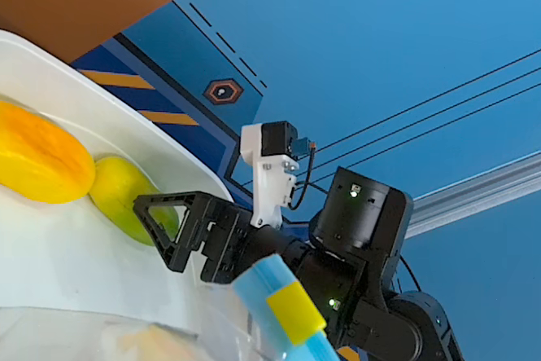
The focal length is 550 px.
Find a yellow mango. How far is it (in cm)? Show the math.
Location: (23, 151)
Edges: (2, 185), (38, 115)
Span in the image = √((38 - 2)² + (185 - 115)²) = 79 px
Physical span ≈ 6.0 cm
Distance = focal length · physical span / span in the image = 550 · 6.0 / 79 = 41.8 cm
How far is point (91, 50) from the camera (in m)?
0.556
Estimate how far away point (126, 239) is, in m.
0.552
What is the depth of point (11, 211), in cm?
43.7
